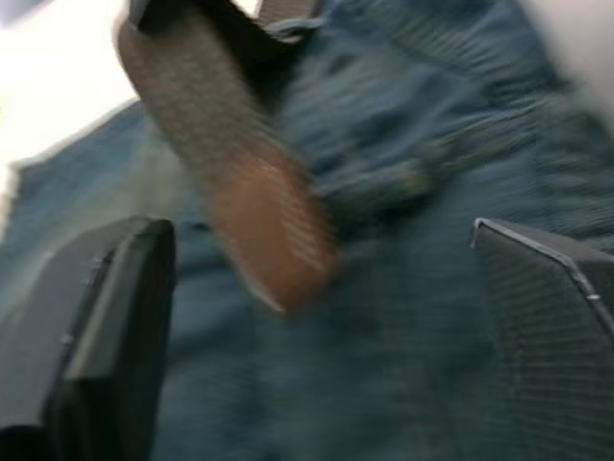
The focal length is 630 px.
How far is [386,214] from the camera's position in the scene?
0.21m

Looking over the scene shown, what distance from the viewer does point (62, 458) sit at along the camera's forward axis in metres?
0.06

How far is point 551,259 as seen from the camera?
76 mm

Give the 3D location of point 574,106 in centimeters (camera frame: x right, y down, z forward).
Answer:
(8.3, -3.9, 19.6)

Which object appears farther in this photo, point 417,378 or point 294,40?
point 294,40

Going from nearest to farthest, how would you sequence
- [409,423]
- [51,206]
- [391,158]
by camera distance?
[409,423] < [391,158] < [51,206]

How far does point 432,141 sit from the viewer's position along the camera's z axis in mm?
212

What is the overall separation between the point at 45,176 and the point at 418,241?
1.073ft

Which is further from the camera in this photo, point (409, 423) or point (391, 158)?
point (391, 158)

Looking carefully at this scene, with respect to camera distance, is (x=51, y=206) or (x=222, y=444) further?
(x=51, y=206)

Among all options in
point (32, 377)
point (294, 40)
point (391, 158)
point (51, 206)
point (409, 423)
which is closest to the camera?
point (32, 377)

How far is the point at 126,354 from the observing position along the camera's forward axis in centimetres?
6.2

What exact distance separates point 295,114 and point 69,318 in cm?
22.0

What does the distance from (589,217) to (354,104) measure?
0.11m

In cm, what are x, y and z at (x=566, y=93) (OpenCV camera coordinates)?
(8.2, -4.3, 20.0)

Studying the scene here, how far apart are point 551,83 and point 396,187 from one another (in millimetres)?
59

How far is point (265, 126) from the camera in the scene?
19.6 cm

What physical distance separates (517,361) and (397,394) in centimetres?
9.2

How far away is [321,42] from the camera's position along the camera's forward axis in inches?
11.43

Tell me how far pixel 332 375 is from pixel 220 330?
0.177 ft

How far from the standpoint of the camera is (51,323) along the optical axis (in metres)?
0.06

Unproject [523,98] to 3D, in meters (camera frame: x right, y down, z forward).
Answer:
(0.069, -0.042, 0.202)

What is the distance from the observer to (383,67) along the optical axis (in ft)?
0.85
